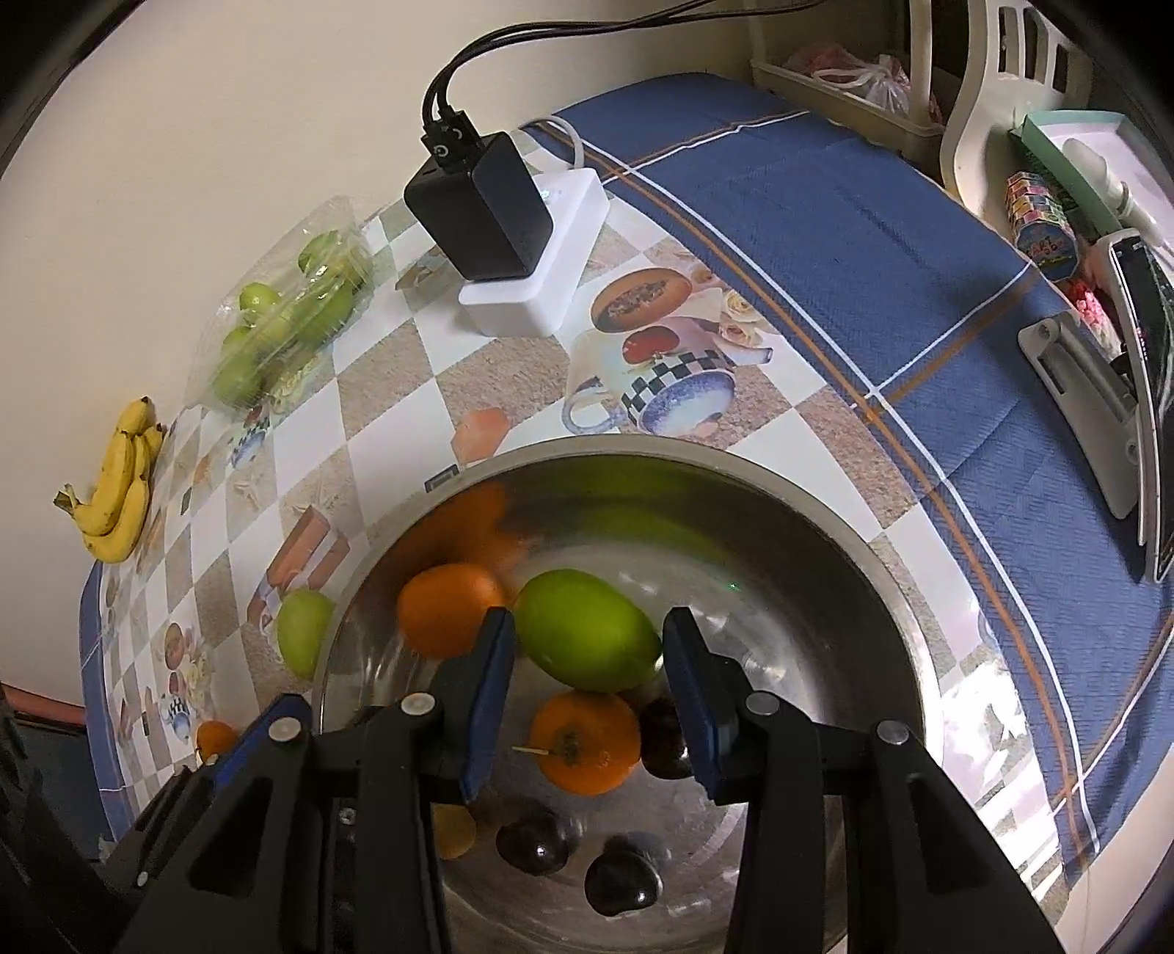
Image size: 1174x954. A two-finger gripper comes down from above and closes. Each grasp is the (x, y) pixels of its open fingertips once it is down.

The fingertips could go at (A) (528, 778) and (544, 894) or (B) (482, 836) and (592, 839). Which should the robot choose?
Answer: A

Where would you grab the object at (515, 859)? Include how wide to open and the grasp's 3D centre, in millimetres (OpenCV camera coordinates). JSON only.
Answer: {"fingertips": [[533, 777], [548, 895]], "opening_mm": 56, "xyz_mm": [-17, 128, 137]}

